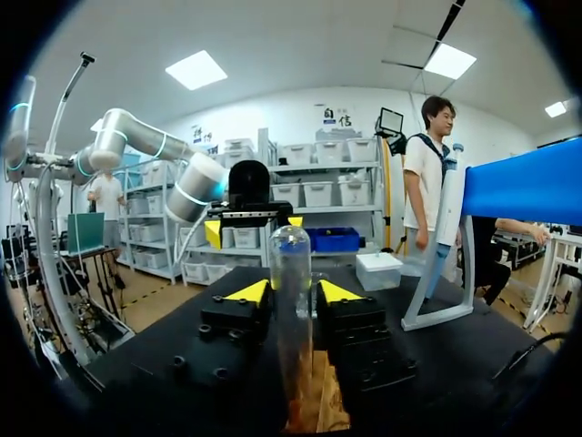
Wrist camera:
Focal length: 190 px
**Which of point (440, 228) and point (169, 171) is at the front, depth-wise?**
point (440, 228)

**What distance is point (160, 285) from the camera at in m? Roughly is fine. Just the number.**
2.0

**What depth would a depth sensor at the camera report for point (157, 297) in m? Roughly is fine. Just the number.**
1.7

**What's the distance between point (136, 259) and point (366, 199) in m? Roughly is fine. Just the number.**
3.5

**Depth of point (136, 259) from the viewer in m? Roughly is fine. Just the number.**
2.3

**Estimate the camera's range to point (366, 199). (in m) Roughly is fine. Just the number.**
1.7

